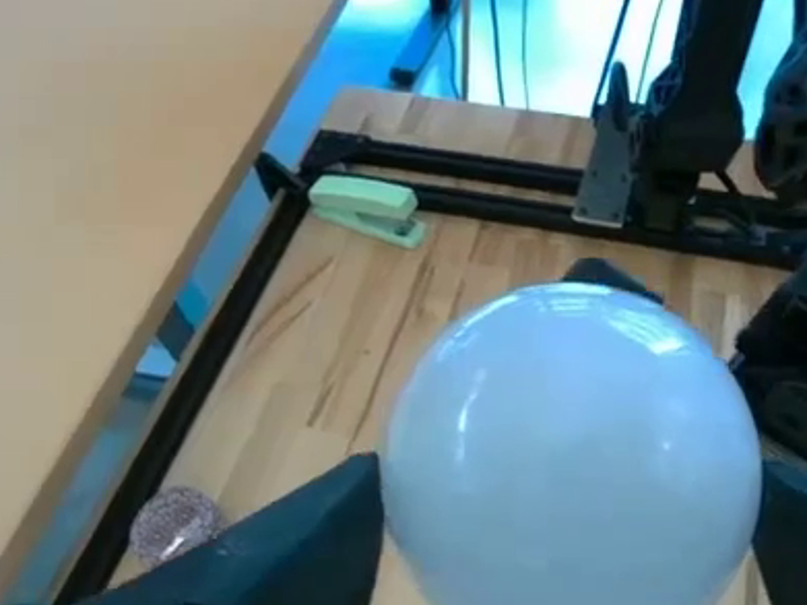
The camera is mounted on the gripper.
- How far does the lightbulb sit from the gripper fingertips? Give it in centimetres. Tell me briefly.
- Estimated at 2.2 centimetres.
